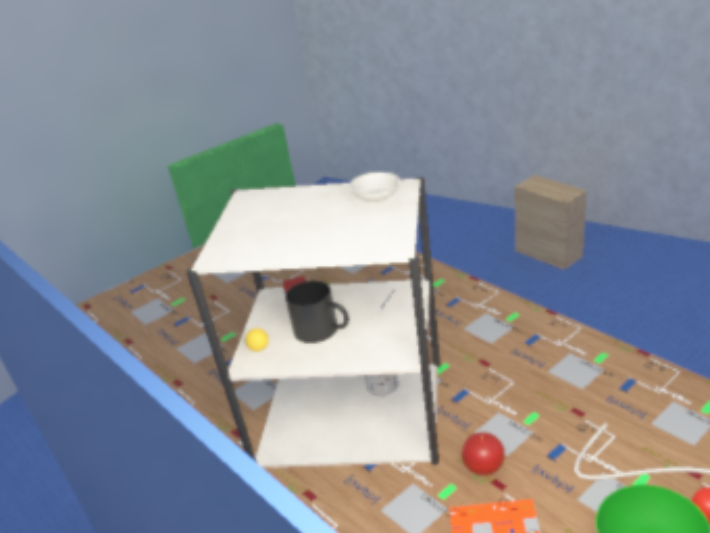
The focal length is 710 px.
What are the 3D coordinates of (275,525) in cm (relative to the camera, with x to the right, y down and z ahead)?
(-7.4, 24.3, 65.7)

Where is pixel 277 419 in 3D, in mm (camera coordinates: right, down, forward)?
(-157, 317, 1456)

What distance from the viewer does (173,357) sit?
1.704 meters

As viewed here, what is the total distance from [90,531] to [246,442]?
1392mm

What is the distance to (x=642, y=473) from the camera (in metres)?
1.200

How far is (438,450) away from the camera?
4.210 ft

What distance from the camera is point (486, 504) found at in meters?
1.187

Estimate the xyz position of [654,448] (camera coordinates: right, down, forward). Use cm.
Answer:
(55.1, 33.7, 124.8)

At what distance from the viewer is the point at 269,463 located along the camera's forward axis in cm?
135.4

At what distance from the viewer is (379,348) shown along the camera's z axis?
1252mm

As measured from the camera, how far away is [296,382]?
5.086 ft

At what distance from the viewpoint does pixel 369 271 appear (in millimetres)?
1913

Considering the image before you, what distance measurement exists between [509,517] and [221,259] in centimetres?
63.9

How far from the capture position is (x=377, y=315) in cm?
134.0
